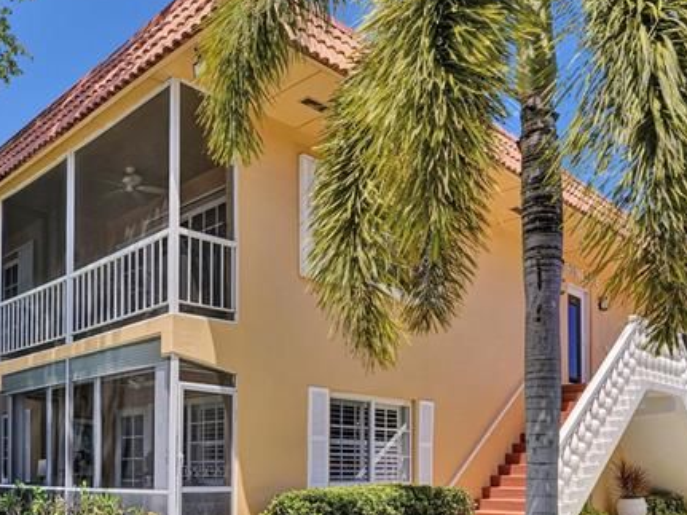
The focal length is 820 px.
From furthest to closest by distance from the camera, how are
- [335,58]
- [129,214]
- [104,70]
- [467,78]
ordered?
[129,214], [104,70], [335,58], [467,78]

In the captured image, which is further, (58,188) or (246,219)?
(58,188)

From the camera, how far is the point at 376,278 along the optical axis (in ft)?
24.7

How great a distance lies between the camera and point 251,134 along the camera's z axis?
325 inches

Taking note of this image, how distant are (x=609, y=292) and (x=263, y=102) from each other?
4387 mm

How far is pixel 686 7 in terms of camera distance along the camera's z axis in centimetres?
567

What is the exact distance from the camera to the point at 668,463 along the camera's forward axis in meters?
18.2

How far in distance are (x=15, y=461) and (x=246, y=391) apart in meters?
4.88

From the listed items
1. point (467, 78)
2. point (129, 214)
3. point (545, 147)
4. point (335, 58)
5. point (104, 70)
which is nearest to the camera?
point (467, 78)

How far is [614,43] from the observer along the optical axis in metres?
5.61

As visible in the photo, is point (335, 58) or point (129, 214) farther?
point (129, 214)

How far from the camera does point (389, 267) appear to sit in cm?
764

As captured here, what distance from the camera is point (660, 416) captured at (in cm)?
1737

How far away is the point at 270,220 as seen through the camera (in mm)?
11430

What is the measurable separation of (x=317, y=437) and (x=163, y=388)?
8.32ft

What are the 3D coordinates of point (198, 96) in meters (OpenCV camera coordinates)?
(-1.91, -2.09, 10.83)

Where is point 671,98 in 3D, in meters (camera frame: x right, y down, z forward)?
(2.01, -0.97, 5.34)

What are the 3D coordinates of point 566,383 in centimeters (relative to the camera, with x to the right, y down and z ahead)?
(483, 276, 1821)

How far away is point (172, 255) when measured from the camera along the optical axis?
9.93 m

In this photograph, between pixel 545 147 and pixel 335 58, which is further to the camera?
pixel 335 58

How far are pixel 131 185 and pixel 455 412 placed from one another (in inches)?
267

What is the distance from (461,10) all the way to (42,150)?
7689 mm

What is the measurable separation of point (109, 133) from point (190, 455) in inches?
185
